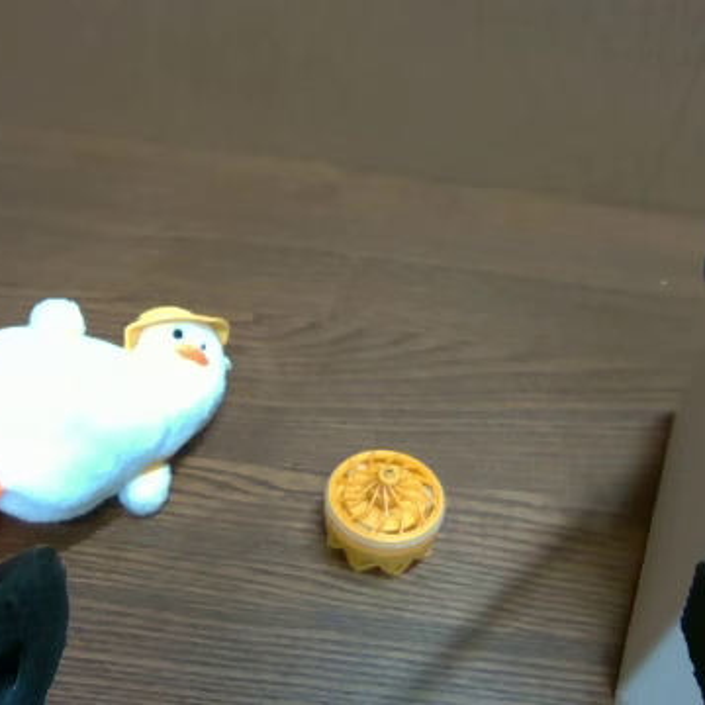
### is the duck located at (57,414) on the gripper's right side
no

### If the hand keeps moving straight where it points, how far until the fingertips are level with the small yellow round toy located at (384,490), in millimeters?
151 millimeters

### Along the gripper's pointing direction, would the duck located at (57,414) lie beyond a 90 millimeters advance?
yes

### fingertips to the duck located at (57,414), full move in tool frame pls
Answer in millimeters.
left by 120 millimeters; down by 52 millimeters; forward by 131 millimeters

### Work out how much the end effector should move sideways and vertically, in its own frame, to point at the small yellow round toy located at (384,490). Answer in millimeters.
right by 2 millimeters; down by 102 millimeters

